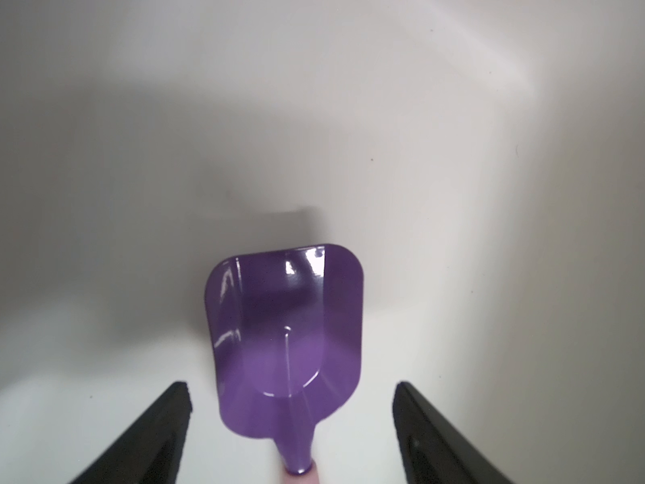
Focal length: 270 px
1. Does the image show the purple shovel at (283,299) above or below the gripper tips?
Above
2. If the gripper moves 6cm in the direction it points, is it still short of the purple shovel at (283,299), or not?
No
